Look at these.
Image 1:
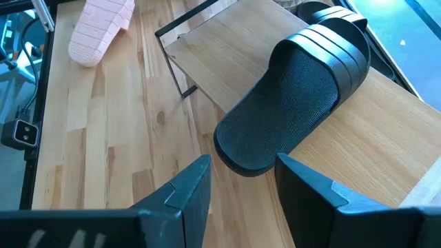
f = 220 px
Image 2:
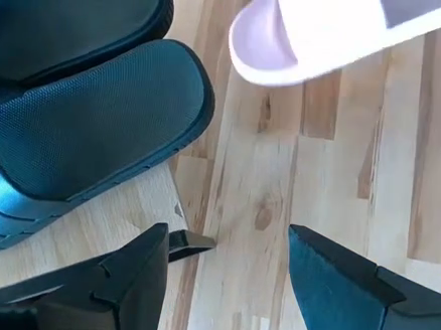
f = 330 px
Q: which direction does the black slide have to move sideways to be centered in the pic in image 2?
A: right
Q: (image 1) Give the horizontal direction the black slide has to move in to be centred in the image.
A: left
